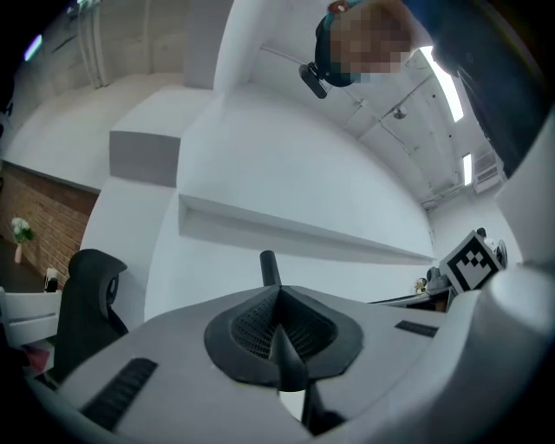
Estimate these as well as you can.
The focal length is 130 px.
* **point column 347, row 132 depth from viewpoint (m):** 1.543
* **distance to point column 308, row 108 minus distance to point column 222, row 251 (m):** 0.709
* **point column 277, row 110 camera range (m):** 1.017
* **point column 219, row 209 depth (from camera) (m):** 0.595
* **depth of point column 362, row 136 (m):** 1.524
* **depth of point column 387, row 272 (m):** 1.094
